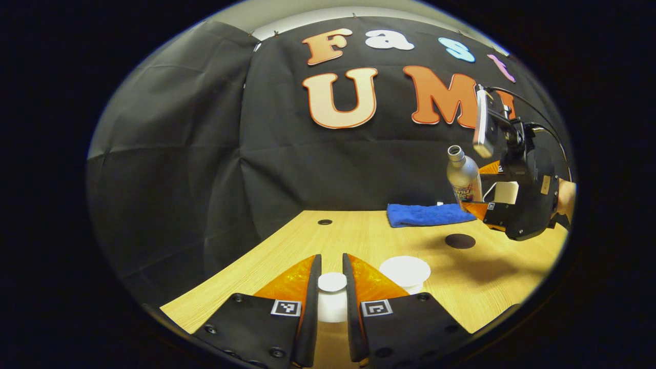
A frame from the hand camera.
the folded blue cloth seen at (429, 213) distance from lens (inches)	19.9
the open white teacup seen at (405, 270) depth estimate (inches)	8.0
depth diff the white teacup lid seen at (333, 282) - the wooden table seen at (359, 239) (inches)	-14.2
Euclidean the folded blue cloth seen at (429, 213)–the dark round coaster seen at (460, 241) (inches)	7.8
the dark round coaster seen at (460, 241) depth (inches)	12.4
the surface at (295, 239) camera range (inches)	18.6
